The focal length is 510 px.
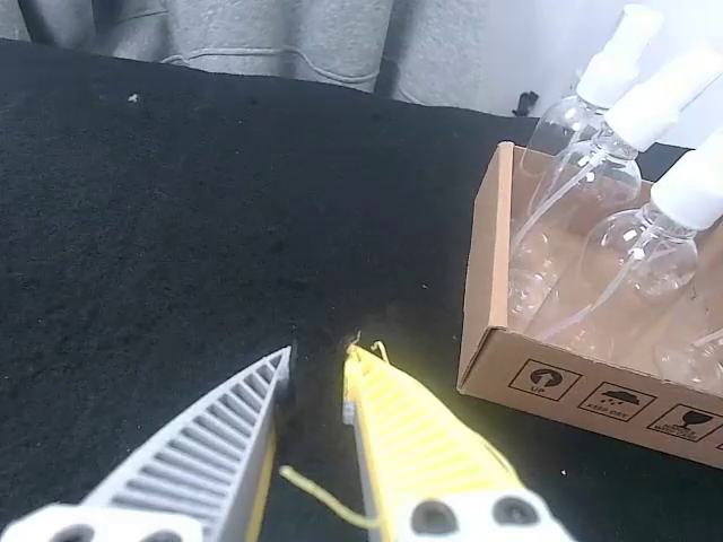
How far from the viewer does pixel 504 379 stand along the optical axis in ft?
0.737

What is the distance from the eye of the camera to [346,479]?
0.211 metres

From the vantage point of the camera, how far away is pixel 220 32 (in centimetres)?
55.5

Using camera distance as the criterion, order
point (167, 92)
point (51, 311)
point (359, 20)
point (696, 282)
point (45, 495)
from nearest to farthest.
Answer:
point (45, 495) → point (51, 311) → point (696, 282) → point (167, 92) → point (359, 20)

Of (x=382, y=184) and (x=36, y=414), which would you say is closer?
(x=36, y=414)

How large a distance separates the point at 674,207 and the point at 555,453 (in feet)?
0.391

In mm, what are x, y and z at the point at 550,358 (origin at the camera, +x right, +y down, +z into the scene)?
(81, 38, 207)

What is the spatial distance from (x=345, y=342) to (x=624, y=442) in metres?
0.138

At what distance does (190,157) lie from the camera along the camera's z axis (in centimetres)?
34.7

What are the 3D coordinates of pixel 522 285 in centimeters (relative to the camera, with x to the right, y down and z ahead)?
(9.8, 1.2, 29.3)

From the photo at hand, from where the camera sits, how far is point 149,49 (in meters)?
0.577

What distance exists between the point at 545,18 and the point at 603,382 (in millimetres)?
641

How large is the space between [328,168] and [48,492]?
247 mm

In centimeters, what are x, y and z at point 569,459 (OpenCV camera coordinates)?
(9.8, 8.7, 23.0)

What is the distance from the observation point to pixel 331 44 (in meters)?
0.559

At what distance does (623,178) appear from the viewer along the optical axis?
22.7 cm

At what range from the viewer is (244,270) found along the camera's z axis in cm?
28.3

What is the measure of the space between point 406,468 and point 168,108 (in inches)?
14.04

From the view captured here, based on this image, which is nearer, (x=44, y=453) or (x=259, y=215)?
(x=44, y=453)

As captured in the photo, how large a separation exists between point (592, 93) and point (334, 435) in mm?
202

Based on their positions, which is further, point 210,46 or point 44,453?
point 210,46

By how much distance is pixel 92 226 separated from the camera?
28.9 centimetres

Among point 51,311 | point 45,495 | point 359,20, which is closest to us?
point 45,495
